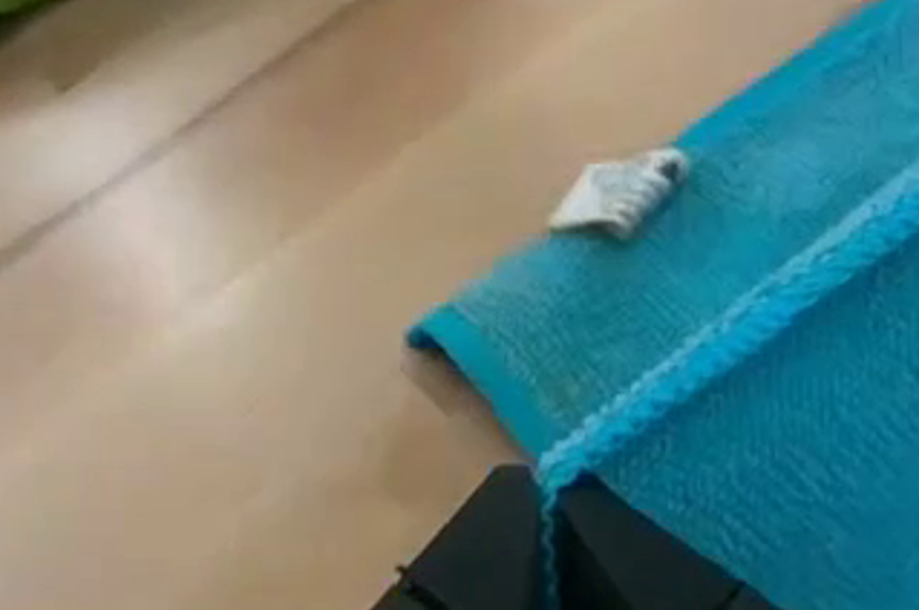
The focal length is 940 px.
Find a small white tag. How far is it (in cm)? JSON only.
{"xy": [620, 188], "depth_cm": 17.2}
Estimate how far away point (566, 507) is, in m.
0.093
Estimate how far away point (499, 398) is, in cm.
15.4
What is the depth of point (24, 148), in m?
0.227
